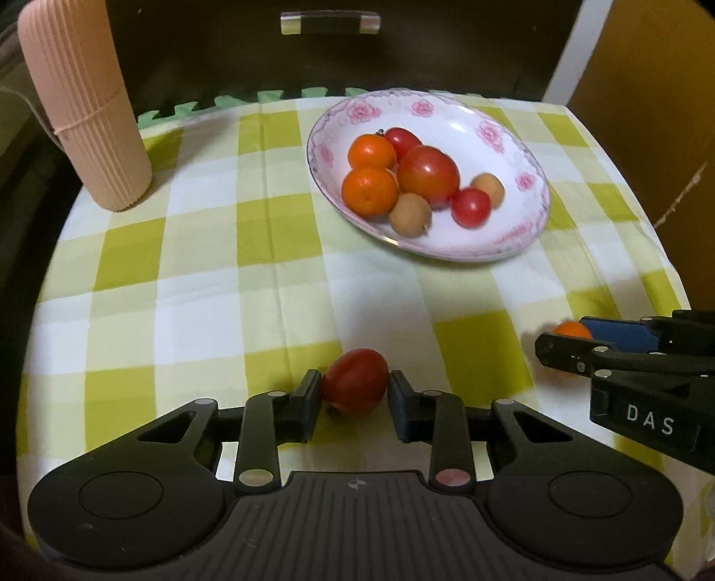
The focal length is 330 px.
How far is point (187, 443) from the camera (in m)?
0.068
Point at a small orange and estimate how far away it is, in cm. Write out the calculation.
Position in the image: (371, 190)
Edge pixels: (341, 193), (398, 193)
Size in the image = 398 - 341 = 57 px
Real size: about 3.4 cm
Distance from the camera = focal length * real size / size in the image = 330 * 3.4 / 57 = 19.7 cm
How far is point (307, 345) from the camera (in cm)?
18.6
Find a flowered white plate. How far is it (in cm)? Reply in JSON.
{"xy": [477, 144], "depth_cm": 26.0}
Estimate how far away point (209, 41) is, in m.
0.224
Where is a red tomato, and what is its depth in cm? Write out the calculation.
Position in the image: (356, 382)
Edge pixels: (337, 409), (377, 352)
Size in the image = sqrt((377 - 337)^2 + (409 - 352)^2) = 70 px
Real size: about 3.2 cm
Distance from the camera = focal length * real size / size in the image = 330 * 3.2 / 70 = 15.1 cm
